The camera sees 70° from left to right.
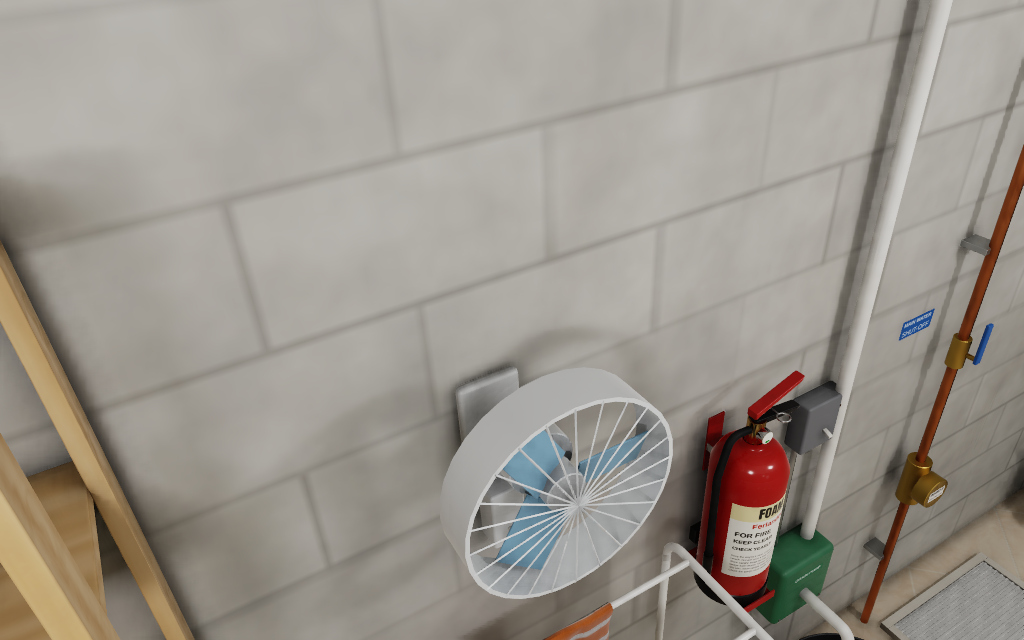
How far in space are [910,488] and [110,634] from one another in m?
1.948

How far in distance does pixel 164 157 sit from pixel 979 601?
2626mm

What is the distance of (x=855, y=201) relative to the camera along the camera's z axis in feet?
4.406

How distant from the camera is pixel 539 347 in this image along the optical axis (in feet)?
3.630

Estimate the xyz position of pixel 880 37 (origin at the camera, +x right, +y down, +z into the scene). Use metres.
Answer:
(0.587, -0.450, 1.171)

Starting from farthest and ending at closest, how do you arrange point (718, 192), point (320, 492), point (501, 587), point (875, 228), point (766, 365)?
point (766, 365), point (875, 228), point (718, 192), point (320, 492), point (501, 587)

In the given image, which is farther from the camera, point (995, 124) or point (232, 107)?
point (995, 124)

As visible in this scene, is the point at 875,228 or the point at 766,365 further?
the point at 766,365

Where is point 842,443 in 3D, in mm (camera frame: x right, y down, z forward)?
(800, 299, 1779)

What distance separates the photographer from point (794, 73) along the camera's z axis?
1111 mm

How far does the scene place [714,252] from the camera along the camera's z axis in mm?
1209

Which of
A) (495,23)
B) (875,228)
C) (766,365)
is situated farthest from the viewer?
(766,365)

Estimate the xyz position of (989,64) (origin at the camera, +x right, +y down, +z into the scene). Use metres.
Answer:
(0.881, -0.471, 1.356)

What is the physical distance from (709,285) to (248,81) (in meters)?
0.806

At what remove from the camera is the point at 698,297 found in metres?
1.242

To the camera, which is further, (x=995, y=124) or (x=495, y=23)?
(x=995, y=124)

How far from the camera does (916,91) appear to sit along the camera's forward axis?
1208mm

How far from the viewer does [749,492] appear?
133.5 cm

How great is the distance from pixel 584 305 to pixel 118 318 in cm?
62.5

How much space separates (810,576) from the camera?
1.802 m

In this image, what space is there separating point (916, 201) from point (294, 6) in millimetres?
1246

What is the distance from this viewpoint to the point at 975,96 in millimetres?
1382

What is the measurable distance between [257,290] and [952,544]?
258.9 centimetres
